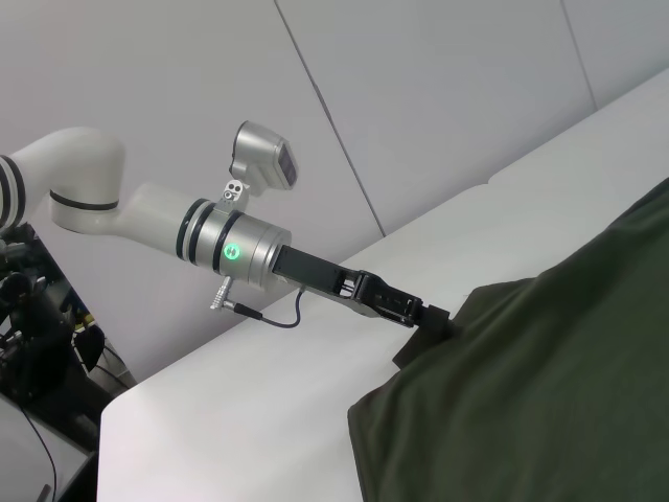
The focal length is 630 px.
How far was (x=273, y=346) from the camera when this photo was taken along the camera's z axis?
0.72 metres

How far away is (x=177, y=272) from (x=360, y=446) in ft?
1.47

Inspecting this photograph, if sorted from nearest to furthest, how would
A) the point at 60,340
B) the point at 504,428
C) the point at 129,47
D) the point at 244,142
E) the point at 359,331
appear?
the point at 504,428
the point at 244,142
the point at 359,331
the point at 129,47
the point at 60,340

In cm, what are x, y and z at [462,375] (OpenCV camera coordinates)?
(9.4, 9.5, 48.7)

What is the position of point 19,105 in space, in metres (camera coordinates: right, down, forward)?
(-0.367, -0.169, 0.731)

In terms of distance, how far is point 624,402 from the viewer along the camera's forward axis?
391 mm

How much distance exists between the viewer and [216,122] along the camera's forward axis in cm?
80.6

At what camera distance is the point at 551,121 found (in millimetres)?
953

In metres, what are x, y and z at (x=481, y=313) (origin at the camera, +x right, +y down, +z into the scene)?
(0.124, 0.054, 0.559)

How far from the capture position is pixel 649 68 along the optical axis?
98.1 centimetres

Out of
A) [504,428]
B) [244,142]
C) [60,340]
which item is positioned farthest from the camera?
[60,340]

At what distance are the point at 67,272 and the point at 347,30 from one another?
469 mm

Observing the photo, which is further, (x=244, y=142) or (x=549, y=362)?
(x=244, y=142)

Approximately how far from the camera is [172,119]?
0.79 m

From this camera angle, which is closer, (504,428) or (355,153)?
(504,428)

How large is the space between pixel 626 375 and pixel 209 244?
1.053 feet

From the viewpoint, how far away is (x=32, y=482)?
1.57 metres

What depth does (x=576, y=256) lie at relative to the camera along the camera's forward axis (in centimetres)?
54.0

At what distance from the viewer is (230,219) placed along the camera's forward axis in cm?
52.4

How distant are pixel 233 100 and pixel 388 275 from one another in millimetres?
297

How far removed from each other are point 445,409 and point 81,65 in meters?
0.57

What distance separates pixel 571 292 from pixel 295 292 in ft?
1.36

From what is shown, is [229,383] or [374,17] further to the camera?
[374,17]
